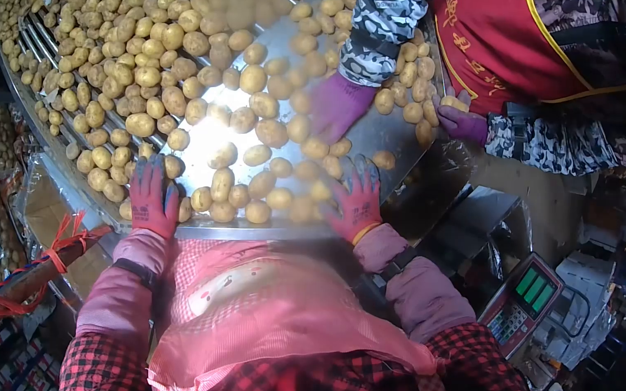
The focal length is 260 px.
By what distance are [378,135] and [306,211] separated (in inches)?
8.71

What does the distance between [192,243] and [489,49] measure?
641mm

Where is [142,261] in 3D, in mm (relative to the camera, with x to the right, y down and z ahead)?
(-269, 108, 327)

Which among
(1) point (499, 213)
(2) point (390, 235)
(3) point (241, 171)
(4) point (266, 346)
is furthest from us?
(1) point (499, 213)

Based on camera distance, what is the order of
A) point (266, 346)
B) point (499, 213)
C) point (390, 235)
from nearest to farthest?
point (266, 346)
point (390, 235)
point (499, 213)

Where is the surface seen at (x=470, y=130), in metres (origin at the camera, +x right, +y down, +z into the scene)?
(0.315, -0.126, 0.424)

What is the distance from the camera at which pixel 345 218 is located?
460 millimetres

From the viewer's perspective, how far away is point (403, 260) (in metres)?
0.402

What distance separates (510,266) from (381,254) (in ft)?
3.688

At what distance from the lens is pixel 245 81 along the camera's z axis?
41.1 cm

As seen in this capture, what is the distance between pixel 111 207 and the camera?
41.6 centimetres

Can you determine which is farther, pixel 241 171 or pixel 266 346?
pixel 241 171

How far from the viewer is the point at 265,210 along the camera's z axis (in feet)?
1.591

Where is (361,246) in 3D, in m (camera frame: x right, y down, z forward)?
(0.087, 0.093, 0.446)

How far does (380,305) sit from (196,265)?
1.144 feet

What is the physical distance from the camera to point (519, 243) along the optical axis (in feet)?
3.037

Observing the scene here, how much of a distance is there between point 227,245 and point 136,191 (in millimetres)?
216

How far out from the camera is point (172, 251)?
0.430m

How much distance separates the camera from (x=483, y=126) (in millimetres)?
406

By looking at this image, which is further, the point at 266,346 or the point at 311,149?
the point at 311,149

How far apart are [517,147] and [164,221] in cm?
67.8

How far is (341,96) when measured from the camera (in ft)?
1.285
